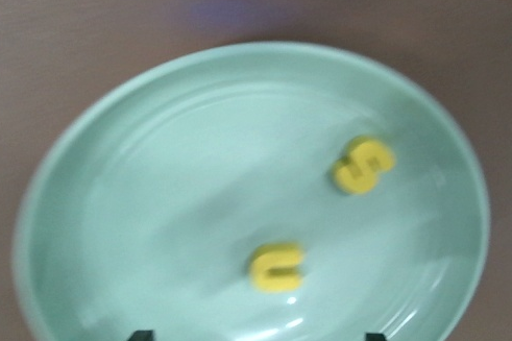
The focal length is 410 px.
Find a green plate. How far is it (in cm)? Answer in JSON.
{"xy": [199, 165], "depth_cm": 16.7}
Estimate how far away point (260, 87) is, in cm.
15.1
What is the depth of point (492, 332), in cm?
24.7
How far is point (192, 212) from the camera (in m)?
0.176
